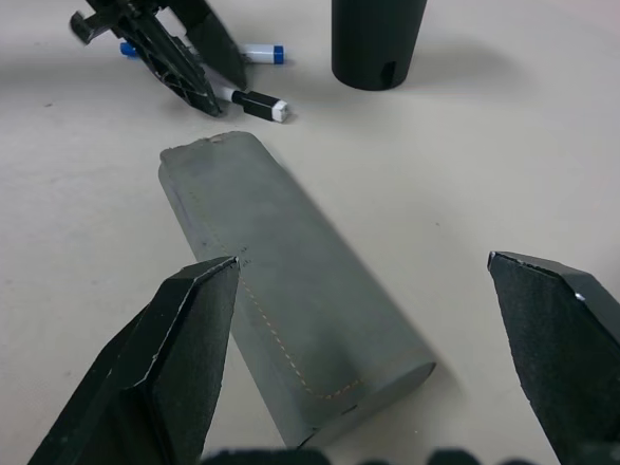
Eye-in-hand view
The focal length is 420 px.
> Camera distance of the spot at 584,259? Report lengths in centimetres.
18.8 cm or so.
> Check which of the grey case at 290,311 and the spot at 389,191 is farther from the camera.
My answer is the spot at 389,191.
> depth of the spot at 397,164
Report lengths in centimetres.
It's roughly 23.0 cm from the lens.
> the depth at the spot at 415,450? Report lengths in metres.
Its depth is about 0.136 m.
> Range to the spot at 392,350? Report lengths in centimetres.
It's roughly 13.0 cm from the lens.
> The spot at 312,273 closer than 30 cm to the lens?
Yes
